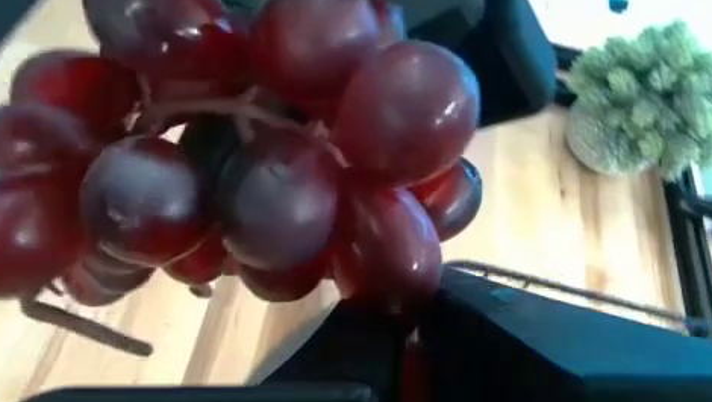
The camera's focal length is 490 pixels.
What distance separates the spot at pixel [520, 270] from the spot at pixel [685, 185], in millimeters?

approx 208 millimeters

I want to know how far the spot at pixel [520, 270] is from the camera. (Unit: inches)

Looks like 17.0 inches.

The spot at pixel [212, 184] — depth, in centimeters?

The depth is 9.5 centimeters.

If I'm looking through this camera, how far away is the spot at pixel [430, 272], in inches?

3.4 inches, roughly.

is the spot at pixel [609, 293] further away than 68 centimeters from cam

No

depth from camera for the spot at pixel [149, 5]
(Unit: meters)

It's about 0.090 meters away.

